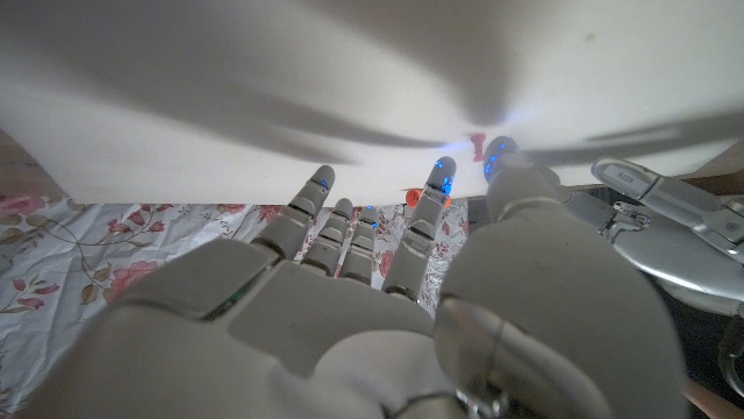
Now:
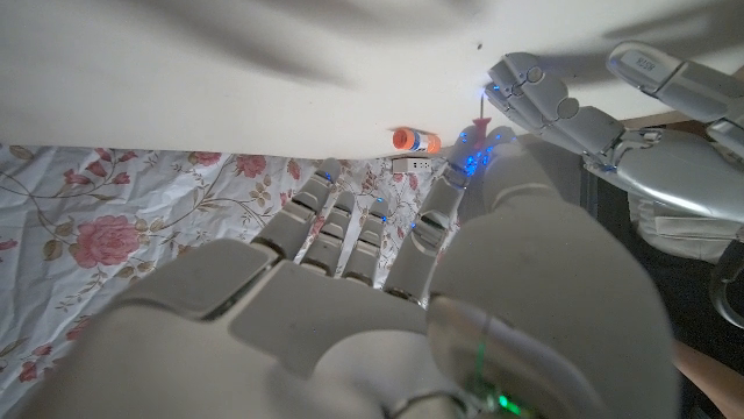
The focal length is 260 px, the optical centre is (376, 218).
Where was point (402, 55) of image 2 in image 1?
[421, 154]
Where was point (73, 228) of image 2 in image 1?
[110, 273]
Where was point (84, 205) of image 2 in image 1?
[121, 251]
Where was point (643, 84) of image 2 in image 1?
[626, 192]
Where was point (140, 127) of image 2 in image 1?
[186, 192]
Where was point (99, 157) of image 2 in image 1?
[140, 208]
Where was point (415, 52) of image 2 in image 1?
[432, 153]
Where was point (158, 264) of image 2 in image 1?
hidden
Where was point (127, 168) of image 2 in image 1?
[163, 217]
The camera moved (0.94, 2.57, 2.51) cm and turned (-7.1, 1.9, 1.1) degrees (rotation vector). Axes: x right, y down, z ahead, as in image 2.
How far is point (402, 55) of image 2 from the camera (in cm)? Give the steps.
In image 1: (421, 154)
Lens distortion: small, but non-square pixels can throw off triangulation
Estimated depth: about 16.2 cm
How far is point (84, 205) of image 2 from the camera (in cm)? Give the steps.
In image 1: (121, 251)
Lens distortion: small
Corrected for the turn = (121, 251) rotated by (7.1, -1.9, -1.1) degrees = (106, 224)
Shift in x = 106 - 84 = 22 px
Pixels from centre = 106 - 376 = -270 px
Depth = (focal length * move right - pixels from centre * move ahead) / shift = (260 * 0.94 - (-270) * 2.51) / 22 = (244.4 - (-677.7)) / 22 = 922.1 / 22 = 41.9 cm
